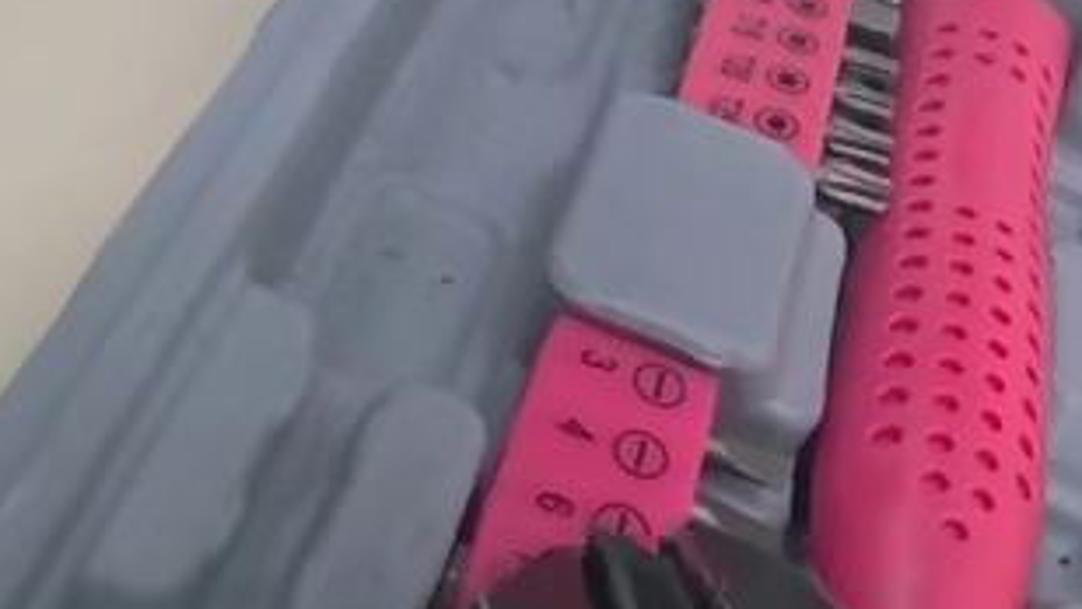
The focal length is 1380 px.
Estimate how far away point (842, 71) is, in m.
0.15
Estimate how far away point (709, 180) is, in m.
0.13
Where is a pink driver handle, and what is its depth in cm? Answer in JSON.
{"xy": [940, 397], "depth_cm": 12.5}
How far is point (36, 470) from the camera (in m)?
0.10
